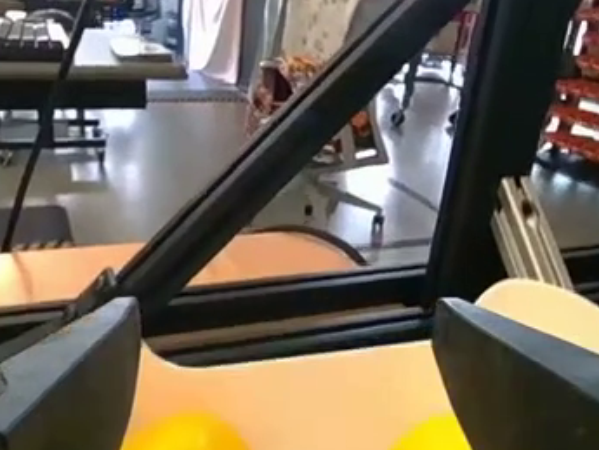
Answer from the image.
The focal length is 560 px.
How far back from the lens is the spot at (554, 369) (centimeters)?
Around 7.8 centimeters.
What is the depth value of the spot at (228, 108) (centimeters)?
454.2 centimeters, roughly.
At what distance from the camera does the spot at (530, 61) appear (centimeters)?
27.8 centimeters from the camera.
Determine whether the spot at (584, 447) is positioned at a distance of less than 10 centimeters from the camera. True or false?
true
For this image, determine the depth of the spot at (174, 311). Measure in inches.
Close to 12.2 inches.
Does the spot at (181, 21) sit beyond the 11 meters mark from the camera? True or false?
false
